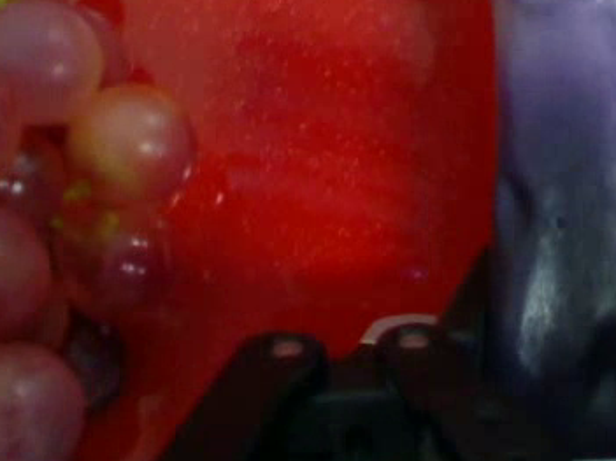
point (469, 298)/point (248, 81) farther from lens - Point (248, 81).
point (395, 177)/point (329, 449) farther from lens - Point (395, 177).
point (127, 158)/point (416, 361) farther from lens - Point (127, 158).
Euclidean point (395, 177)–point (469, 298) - 1.6 in.
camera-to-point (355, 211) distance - 7.9 in.
